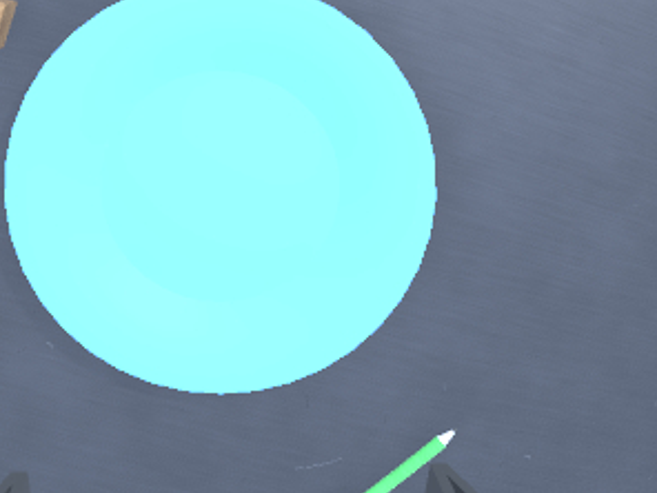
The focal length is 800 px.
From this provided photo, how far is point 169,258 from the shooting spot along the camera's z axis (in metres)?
0.382

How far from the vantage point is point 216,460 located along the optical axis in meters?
0.429

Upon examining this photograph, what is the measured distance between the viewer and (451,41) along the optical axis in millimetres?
368

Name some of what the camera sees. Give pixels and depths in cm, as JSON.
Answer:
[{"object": "plate", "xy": [220, 185], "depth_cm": 37.3}]

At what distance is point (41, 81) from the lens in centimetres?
33.0

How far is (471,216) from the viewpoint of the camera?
39.9 centimetres

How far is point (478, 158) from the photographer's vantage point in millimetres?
390

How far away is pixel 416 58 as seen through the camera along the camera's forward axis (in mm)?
369
